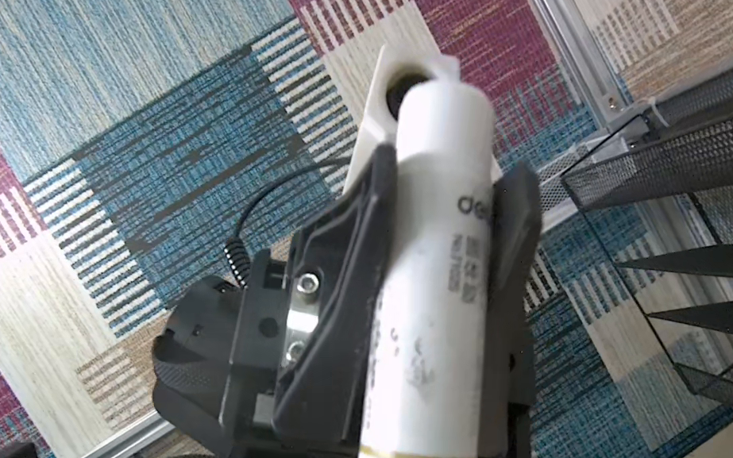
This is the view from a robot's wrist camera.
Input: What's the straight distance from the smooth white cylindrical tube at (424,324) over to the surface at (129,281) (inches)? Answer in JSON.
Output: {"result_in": 25.7}
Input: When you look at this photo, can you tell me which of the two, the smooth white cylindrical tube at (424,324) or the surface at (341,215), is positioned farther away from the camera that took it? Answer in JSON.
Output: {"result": "surface at (341,215)"}
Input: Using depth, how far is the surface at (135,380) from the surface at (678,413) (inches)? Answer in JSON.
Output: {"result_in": 29.1}
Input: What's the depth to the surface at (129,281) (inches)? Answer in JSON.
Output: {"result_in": 26.8}
